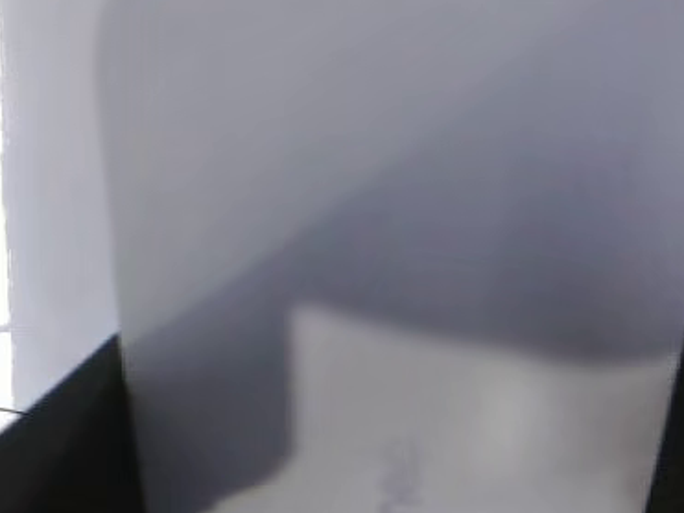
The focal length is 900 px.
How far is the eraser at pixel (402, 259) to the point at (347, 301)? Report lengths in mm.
8 mm
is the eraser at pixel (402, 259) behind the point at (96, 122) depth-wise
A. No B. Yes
A
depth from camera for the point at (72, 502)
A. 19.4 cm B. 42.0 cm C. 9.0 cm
C
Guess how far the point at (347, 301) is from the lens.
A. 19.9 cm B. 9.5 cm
B
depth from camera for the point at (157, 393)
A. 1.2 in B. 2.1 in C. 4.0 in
C
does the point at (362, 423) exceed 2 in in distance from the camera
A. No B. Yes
B
